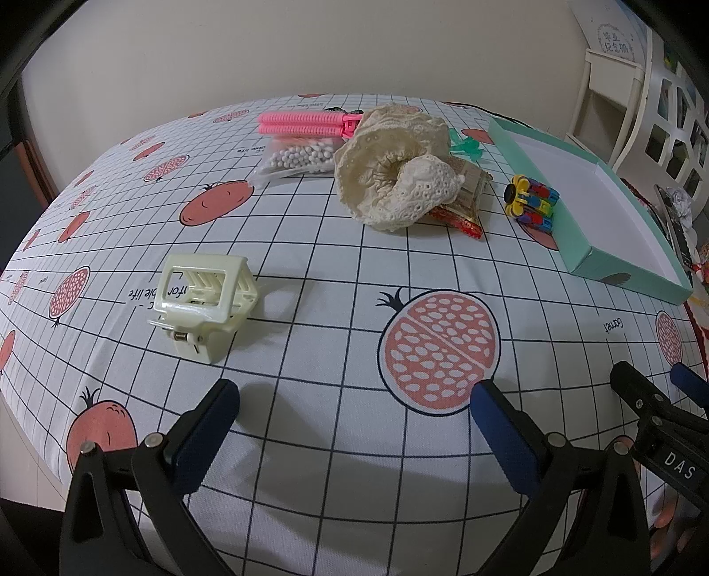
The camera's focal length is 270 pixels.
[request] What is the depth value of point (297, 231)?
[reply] approximately 176 mm
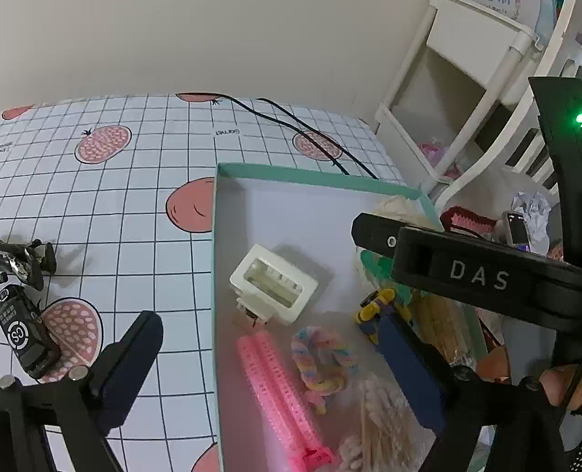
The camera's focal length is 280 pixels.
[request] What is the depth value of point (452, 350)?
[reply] approximately 190 mm
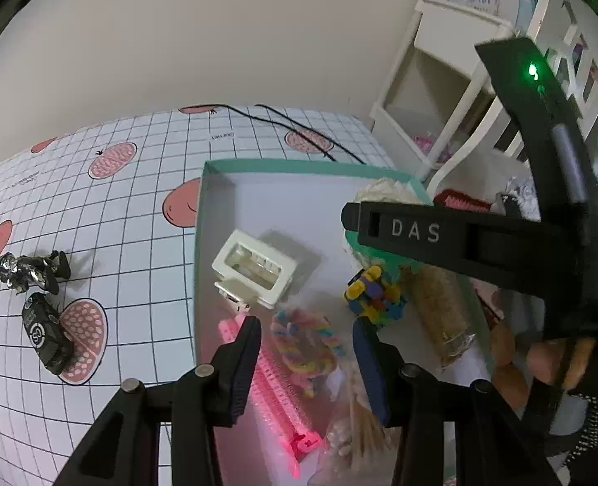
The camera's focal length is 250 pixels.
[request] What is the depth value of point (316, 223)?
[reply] approximately 232 mm
